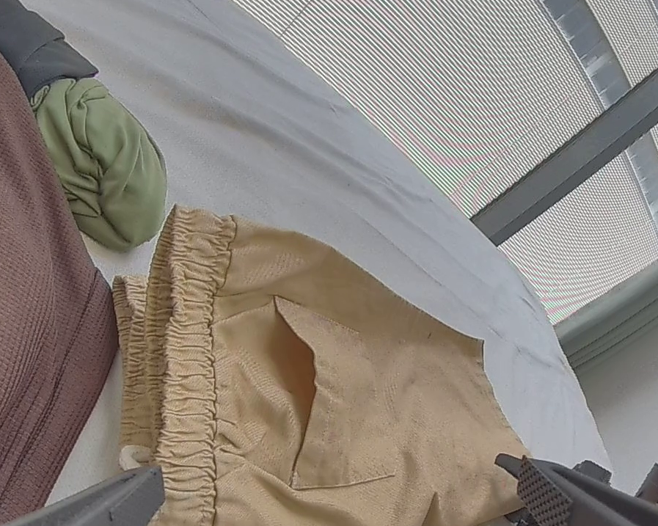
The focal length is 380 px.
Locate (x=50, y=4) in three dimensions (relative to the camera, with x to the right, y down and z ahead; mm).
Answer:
(-294, -276, 300)

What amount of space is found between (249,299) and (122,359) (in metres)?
0.079

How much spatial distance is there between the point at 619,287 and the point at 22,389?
2.066m

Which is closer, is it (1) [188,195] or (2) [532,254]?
(1) [188,195]

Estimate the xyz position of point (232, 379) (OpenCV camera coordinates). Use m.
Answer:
(-0.046, 0.055, 0.172)

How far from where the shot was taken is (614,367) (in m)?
1.676

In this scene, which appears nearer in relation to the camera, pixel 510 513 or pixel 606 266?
pixel 510 513

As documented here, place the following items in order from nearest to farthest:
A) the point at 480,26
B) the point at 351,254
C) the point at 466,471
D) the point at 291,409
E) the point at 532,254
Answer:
the point at 291,409, the point at 466,471, the point at 351,254, the point at 480,26, the point at 532,254

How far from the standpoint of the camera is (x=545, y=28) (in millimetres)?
1047

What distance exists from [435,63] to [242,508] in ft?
4.273

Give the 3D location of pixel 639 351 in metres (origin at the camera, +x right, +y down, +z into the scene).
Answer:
(1.628, 0.451, 1.612)

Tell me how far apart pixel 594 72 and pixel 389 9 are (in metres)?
0.799

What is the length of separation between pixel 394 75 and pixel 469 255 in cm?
64.6

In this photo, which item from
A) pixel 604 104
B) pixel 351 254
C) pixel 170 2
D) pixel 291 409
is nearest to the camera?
pixel 291 409

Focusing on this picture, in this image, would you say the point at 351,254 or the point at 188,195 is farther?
the point at 351,254

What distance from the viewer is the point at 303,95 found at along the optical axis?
0.738m

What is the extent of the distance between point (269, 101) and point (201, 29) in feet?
0.579

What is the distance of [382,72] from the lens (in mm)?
1151

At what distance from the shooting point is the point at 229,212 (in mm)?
335

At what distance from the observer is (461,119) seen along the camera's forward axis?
1260 mm

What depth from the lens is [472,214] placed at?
1521mm

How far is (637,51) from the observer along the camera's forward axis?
1.069 metres

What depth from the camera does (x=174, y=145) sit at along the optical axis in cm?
33.5
